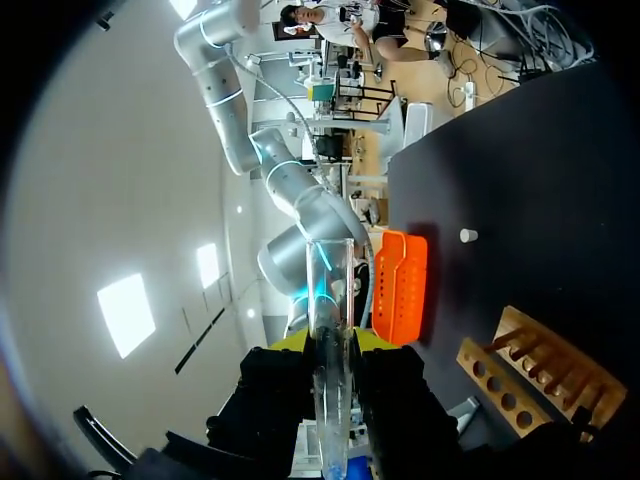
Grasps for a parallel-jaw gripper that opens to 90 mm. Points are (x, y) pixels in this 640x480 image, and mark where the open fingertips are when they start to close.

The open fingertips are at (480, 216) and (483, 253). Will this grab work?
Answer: No

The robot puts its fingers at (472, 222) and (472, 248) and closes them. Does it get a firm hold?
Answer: Yes

